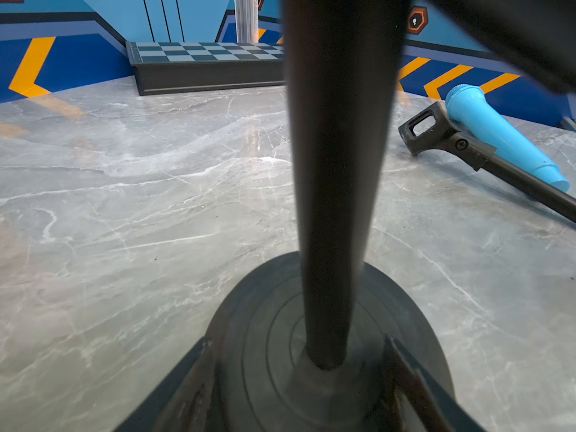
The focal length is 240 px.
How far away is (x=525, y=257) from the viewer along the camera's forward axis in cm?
17.7

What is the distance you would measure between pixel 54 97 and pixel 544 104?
81.3 cm

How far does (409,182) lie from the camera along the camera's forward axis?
0.791 ft

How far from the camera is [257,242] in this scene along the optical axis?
6.89 inches

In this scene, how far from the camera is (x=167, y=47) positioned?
0.428 metres

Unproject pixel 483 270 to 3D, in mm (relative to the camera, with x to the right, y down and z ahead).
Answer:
(140, 37, 166)

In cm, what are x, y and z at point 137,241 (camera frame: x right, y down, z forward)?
(-10.2, 1.6, 17.0)

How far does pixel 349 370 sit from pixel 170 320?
0.309 ft

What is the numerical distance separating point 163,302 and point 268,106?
30.4cm

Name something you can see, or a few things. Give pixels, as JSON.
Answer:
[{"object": "pole", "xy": [332, 187]}]

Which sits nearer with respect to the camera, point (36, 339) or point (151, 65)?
point (36, 339)

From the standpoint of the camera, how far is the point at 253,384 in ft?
0.308

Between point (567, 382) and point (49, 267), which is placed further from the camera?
point (49, 267)

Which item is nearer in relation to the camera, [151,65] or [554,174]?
[554,174]

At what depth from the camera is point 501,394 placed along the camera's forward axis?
11.4 cm

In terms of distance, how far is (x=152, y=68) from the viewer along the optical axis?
0.353 meters

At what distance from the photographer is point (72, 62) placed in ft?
1.264

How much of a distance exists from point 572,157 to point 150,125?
552mm
